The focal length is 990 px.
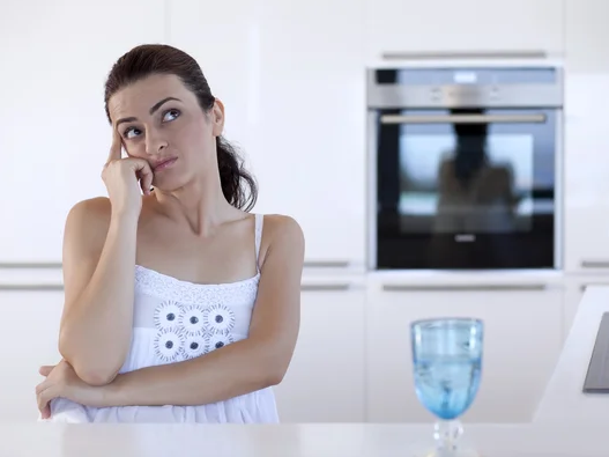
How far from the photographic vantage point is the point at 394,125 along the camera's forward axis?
337 cm

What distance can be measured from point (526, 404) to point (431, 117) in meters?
1.02

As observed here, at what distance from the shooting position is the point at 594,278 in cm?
333

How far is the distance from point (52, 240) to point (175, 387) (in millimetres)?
2006

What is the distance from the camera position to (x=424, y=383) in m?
0.90

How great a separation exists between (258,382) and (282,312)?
5.1 inches

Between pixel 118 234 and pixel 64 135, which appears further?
pixel 64 135

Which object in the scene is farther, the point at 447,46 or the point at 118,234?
the point at 447,46

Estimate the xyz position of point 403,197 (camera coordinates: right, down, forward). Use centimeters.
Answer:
(34, -11, 339)

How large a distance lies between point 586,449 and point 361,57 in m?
2.48

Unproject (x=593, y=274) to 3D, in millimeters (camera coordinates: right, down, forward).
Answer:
(975, 156, 3335)

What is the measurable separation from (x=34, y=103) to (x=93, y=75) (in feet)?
0.74

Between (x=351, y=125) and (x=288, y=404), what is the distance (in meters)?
0.97

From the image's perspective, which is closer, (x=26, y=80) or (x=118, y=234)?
(x=118, y=234)

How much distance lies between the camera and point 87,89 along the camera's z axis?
339 centimetres

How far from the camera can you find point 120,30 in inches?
133

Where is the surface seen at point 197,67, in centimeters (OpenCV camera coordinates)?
(-19, -29, 176)

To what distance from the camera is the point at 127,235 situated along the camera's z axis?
1.60 m

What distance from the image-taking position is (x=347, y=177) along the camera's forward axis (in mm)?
3349

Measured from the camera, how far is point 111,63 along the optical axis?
3402mm

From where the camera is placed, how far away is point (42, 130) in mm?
3397
